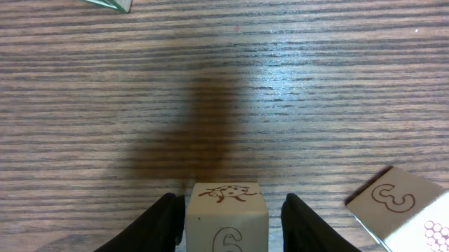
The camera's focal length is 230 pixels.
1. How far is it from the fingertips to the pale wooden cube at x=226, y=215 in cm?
1.4 cm.
